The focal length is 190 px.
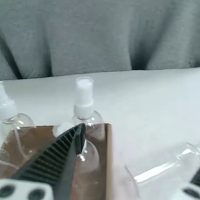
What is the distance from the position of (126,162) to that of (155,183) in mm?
54

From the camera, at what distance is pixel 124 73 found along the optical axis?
489mm

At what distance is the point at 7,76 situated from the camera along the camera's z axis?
0.539 metres

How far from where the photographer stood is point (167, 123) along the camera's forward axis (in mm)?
357

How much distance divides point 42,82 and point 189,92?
1.198 feet

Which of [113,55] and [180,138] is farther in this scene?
[113,55]

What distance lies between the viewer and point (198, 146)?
31.7 cm

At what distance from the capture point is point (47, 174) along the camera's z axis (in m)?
0.086

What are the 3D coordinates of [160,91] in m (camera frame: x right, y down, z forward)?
(0.136, -0.019, 0.425)

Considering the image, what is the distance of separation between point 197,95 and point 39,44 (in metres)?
0.378

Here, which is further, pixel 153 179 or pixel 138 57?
pixel 138 57

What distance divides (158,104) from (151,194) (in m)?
0.182

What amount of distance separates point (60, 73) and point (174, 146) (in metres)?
0.340

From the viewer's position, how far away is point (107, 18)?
402 millimetres

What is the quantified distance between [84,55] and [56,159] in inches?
15.66

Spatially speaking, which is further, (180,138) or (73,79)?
(73,79)

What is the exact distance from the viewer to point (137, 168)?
304 mm

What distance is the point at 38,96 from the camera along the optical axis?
0.466m

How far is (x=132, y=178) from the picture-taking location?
295 mm

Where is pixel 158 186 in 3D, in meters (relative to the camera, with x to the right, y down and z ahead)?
(0.087, 0.128, 0.279)

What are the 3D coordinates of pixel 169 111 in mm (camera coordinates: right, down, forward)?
(140, 23, 379)
